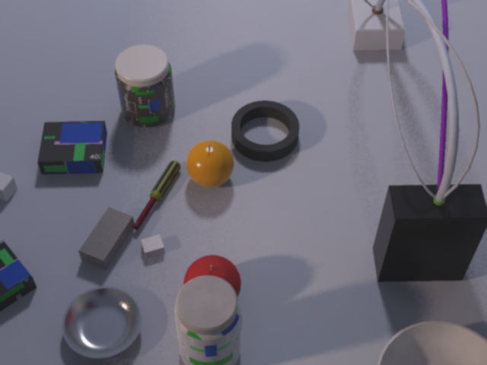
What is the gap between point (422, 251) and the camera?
92.8 centimetres

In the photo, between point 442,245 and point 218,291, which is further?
point 442,245

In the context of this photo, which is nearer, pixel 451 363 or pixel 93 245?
pixel 451 363

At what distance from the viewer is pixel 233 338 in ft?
2.801

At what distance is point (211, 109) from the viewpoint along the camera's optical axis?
1.176 metres

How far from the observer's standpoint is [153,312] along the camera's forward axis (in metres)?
0.961

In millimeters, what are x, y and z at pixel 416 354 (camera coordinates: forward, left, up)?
(916, -211, -210)

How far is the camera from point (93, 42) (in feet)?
4.158

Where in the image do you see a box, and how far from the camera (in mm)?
(72,147), 1089 mm

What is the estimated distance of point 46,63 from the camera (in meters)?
1.237

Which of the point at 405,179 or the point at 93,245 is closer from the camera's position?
the point at 93,245

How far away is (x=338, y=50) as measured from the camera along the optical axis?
1.257 metres

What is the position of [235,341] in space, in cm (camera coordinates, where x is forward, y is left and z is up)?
(86.7, 0.9, -18.4)

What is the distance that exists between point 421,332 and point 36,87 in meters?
0.704

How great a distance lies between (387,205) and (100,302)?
383 mm

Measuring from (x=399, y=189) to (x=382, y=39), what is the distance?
0.418 metres

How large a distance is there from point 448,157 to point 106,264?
1.497 feet

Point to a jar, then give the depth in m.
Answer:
[208,322], 0.816 m

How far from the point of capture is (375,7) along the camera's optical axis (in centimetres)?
124.1
